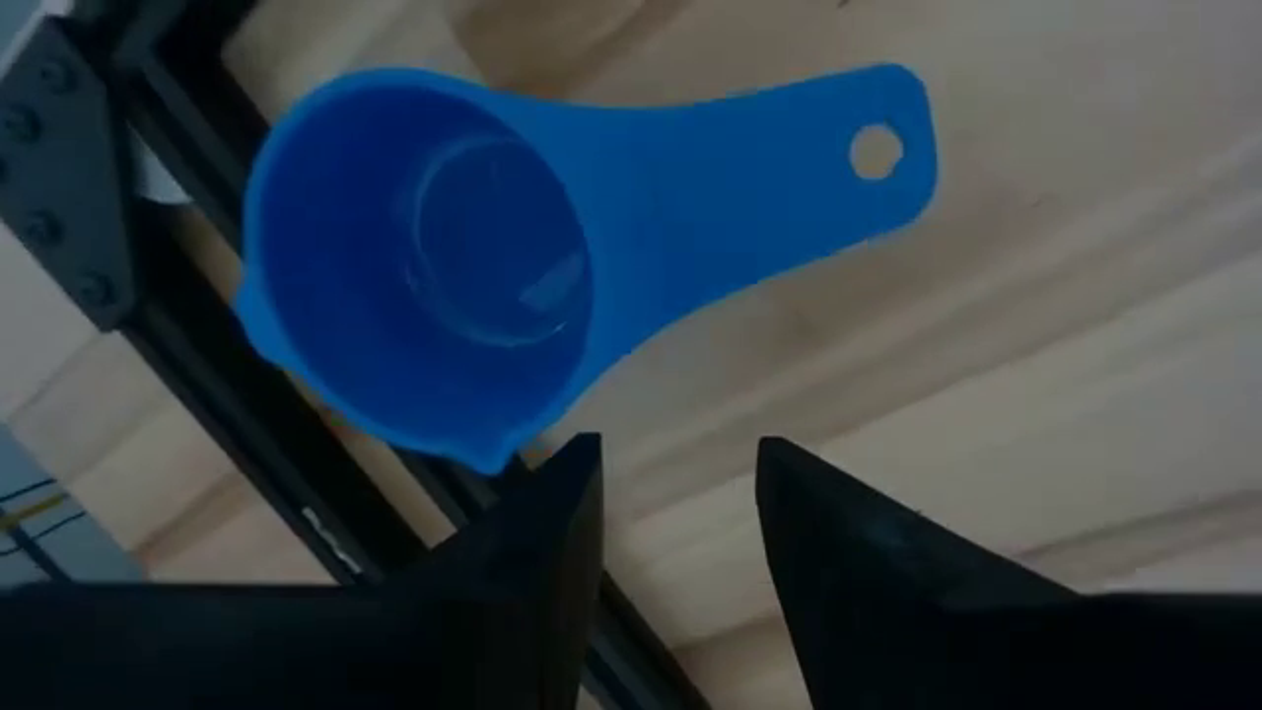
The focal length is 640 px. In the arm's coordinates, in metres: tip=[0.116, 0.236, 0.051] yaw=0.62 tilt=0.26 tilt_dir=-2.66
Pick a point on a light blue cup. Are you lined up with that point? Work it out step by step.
Light blue cup: pixel (444, 277)
Spot straight below the gripper: (738, 358)
Offset right in the image: about -0.080 m
Offset up in the image: about 0.021 m
Image right, in the arm's axes = (cos(yaw), sin(yaw)) = (cos(0.62), sin(0.62)) = (0.814, 0.581)
Image up, in the arm's axes = (-sin(yaw), cos(yaw)) = (-0.581, 0.814)
Move = offset right * image right + offset up * image up = -0.080 * (0.814, 0.581) + 0.021 * (-0.581, 0.814) = (-0.077, -0.029) m
Goal = tip + move = (0.116, 0.236) + (-0.077, -0.029) = (0.039, 0.207) m
Length of the move = sqrt((-0.077)^2 + (-0.029)^2) = 0.082 m
Lined up (within 0.02 m)? 0.082 >= 0.02, so no
